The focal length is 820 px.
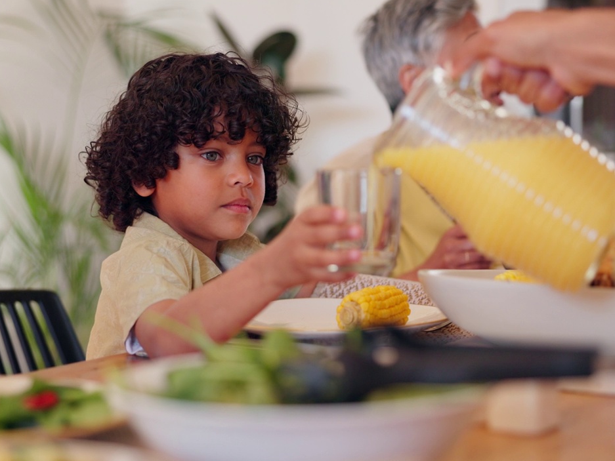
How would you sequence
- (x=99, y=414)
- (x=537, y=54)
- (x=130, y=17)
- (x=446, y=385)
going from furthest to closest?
(x=130, y=17) → (x=537, y=54) → (x=99, y=414) → (x=446, y=385)

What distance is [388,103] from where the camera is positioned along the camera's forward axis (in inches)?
89.0

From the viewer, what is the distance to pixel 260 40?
356cm

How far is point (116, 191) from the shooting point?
1519 mm

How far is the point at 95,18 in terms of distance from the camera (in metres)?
3.19

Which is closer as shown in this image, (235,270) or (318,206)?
(318,206)

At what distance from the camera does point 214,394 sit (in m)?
0.49

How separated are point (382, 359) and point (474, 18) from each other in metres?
1.71

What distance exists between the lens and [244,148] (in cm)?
142

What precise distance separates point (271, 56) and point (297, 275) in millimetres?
2432

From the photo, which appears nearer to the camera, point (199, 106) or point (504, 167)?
point (504, 167)

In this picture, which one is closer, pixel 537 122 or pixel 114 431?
pixel 114 431

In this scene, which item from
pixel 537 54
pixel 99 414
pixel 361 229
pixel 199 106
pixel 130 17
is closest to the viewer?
pixel 99 414

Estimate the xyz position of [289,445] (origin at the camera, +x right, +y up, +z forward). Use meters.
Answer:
(-0.01, -0.12, 0.44)

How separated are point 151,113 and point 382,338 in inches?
33.2

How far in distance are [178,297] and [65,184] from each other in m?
2.14

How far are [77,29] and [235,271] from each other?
2.43 m

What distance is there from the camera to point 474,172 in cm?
74

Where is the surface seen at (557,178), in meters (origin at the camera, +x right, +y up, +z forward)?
(0.22, 0.05, 0.71)

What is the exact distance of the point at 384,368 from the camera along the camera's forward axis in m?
0.48

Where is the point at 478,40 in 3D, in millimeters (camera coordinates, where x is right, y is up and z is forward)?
(177, 197, 845)

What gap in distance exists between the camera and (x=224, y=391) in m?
0.49

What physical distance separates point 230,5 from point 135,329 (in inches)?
110
